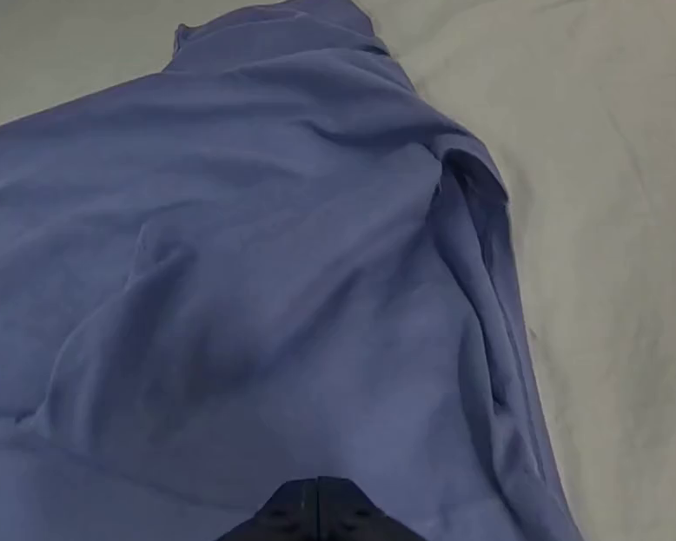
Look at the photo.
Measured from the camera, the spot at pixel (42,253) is 0.25 metres away.
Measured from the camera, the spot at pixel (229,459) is 0.18 metres away.
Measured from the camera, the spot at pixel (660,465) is 0.18 metres away.
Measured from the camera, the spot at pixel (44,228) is 0.26 metres away.
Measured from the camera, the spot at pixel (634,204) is 0.26 metres away.
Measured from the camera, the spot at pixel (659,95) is 0.32 metres away.
